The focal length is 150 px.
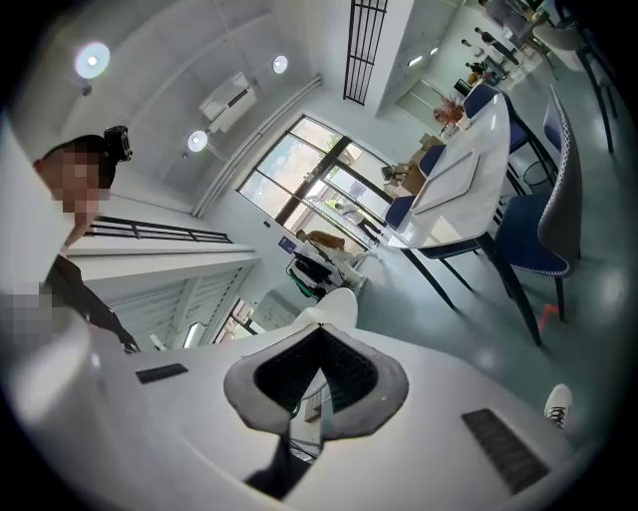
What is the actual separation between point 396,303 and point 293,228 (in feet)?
10.442

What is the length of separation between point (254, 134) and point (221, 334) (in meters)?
5.887

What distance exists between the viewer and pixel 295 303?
3.870m

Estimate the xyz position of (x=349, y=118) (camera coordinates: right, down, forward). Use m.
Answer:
(0.868, -4.008, 3.712)

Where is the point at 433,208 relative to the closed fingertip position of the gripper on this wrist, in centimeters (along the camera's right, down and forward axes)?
(51.1, -24.0, 47.0)

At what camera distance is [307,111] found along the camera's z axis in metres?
3.785

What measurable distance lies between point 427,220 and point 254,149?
4913 mm

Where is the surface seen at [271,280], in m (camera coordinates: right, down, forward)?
(-1.325, 0.839, 3.909)

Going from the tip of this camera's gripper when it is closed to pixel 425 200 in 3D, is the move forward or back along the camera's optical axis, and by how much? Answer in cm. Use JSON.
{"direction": "forward", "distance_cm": 58.4}

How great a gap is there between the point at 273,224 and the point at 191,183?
9.290ft

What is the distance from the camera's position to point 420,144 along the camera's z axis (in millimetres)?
3595

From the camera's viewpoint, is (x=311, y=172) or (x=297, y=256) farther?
(x=311, y=172)

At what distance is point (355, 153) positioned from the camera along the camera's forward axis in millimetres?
4084

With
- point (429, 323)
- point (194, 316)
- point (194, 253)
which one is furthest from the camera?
point (194, 316)

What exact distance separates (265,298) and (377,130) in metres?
5.692

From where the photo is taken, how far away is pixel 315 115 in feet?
12.410

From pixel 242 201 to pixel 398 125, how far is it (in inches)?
207.52

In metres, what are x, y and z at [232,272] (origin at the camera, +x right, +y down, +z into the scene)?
(-2.291, 0.604, 3.582)

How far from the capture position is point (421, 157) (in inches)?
123.25

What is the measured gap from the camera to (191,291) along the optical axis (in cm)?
215.3

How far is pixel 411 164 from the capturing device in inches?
129.04

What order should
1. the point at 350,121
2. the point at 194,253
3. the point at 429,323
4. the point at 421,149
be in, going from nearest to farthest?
the point at 429,323 → the point at 194,253 → the point at 421,149 → the point at 350,121

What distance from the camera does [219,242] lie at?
3.449 metres

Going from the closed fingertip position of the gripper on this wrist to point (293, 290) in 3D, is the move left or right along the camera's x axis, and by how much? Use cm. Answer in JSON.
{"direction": "left", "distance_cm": 71.5}

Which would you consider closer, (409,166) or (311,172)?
(409,166)

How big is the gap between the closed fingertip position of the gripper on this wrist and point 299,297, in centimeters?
399.3

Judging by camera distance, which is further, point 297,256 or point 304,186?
point 304,186
